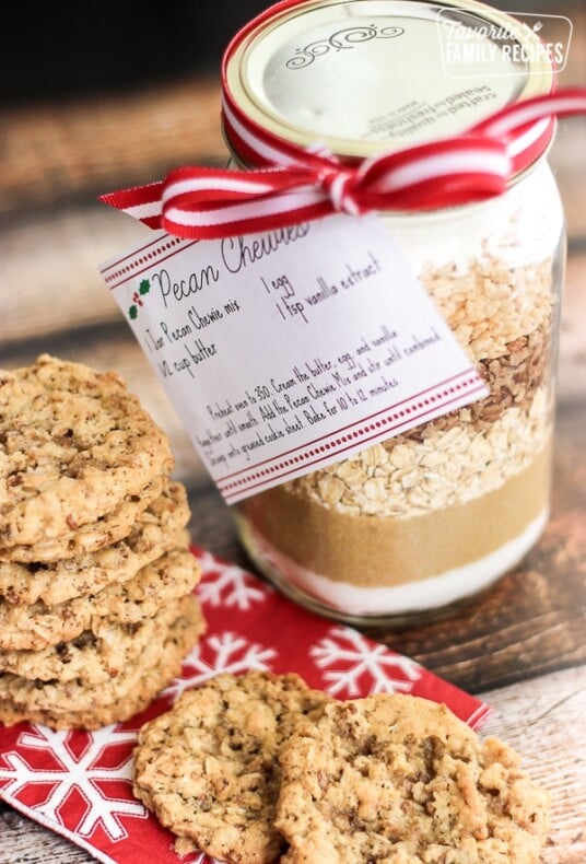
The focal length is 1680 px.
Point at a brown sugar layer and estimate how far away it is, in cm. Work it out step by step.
Pixel: (394, 536)
Edge pixels: (252, 543), (545, 510)
Apparent size = sqrt((545 - 252)^2 + (543 - 510)^2) = 295 px
Real size: about 9.2 cm
Depth = focal length * real size / apparent size = 1680 * 9.2 / 295 = 52.4 cm
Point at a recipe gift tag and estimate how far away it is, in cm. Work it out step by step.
Pixel: (291, 343)
Edge pixels: (120, 307), (481, 380)
Apparent size = sqrt((481 - 120)^2 + (380 - 307)^2) = 368 px
Real size: about 10.3 cm
Depth = focal length * real size / apparent size = 1680 * 10.3 / 368 = 47.0 cm
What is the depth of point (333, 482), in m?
0.502
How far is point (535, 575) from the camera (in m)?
0.563
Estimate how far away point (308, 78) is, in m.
0.477
